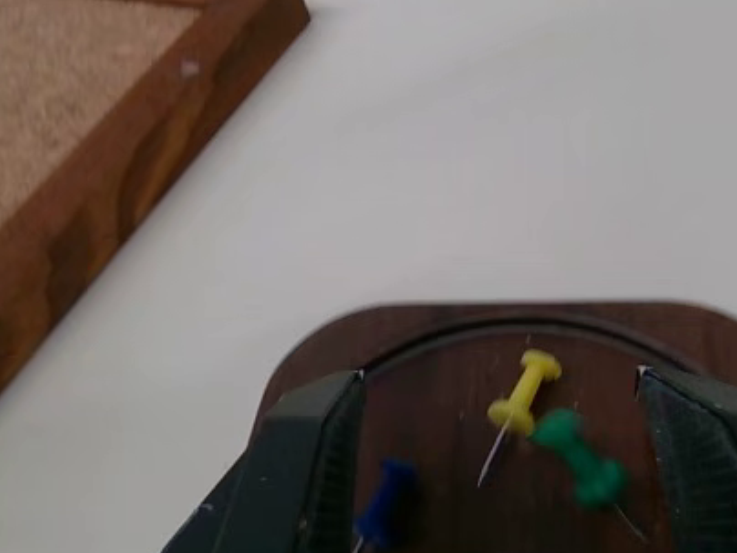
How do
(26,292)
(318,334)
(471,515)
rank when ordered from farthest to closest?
(26,292) → (318,334) → (471,515)

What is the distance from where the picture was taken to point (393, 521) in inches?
4.36

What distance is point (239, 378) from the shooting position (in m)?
0.148

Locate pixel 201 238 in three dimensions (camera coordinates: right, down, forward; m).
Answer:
(-0.039, -0.009, 0.175)

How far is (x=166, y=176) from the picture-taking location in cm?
18.4

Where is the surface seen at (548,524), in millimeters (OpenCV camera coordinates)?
(27, 37, 103)

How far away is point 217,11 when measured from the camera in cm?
20.4

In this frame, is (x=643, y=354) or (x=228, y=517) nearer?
(x=228, y=517)

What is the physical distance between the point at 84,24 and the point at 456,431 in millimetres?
179

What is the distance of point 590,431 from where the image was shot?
110 mm

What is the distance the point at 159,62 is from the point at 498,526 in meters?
0.148

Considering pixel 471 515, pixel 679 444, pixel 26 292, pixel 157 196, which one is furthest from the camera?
pixel 157 196

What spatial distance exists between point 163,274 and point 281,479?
11.1 cm

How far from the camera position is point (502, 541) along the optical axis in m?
0.104

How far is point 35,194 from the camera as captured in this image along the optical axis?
0.576 ft

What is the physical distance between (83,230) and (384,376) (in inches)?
3.32

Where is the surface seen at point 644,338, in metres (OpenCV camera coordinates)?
(0.046, 0.010, 0.116)

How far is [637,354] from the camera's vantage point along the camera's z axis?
115mm

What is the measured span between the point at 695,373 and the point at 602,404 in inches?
0.60

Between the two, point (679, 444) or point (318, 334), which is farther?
point (318, 334)

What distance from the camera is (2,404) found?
16.0 centimetres

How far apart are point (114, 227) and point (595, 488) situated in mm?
126
